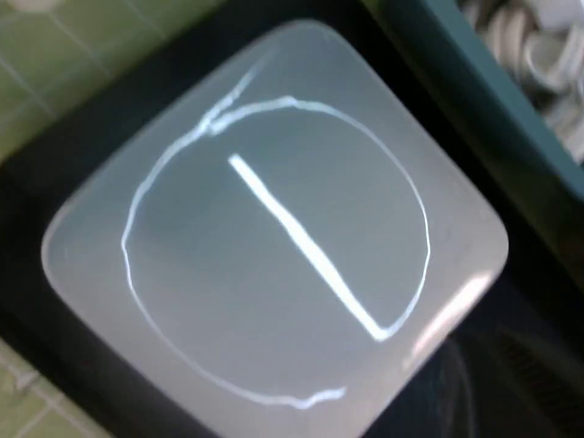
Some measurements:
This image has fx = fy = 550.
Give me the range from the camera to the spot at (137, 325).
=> Approximately 12.8 in.
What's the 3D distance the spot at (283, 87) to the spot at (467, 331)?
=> My estimate is 8.7 in.
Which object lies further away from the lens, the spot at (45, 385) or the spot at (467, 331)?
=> Looks like the spot at (467, 331).
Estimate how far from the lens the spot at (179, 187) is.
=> Approximately 13.1 in.
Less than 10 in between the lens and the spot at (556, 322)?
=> nope
